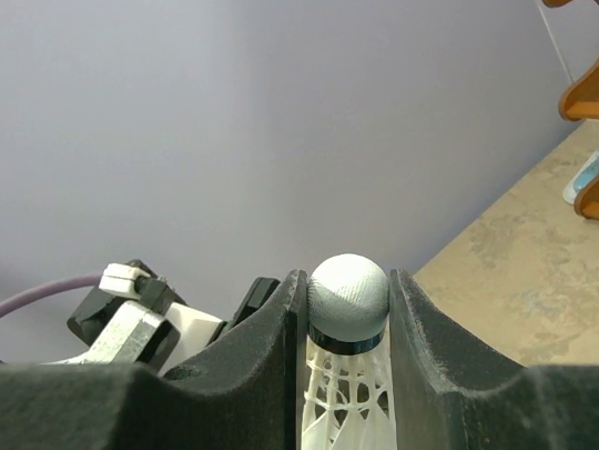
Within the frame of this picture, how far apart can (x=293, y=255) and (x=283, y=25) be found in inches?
13.40

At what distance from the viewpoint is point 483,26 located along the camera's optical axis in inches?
29.22

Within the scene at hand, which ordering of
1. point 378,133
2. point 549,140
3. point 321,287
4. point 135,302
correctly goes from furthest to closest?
1. point 549,140
2. point 378,133
3. point 135,302
4. point 321,287

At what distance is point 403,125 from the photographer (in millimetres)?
757

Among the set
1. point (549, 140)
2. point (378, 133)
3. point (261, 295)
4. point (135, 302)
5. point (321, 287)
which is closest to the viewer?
point (321, 287)

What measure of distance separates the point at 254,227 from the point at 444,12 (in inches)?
17.32

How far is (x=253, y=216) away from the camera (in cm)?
74.5

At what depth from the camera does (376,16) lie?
0.701m

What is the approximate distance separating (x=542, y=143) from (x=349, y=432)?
2.690 feet

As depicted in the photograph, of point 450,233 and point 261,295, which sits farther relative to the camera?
point 450,233

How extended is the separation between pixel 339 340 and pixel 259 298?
0.510 ft

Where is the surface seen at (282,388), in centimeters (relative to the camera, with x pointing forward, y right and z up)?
(8.0, -0.3, -2.7)

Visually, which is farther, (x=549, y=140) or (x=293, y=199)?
(x=549, y=140)

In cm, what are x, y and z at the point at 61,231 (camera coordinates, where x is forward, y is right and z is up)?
(69.1, -32.0, -0.9)

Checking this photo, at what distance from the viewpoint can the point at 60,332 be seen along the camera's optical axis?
28.68 inches

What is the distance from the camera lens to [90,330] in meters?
0.327

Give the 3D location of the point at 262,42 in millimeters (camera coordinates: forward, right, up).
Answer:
(678, -50, 252)

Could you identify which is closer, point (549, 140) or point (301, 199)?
point (301, 199)

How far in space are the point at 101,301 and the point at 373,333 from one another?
23.8cm

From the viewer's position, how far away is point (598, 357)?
1.565 ft

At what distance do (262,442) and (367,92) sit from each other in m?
0.712

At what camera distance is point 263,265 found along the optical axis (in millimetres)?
771

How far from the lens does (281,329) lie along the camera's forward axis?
96 mm
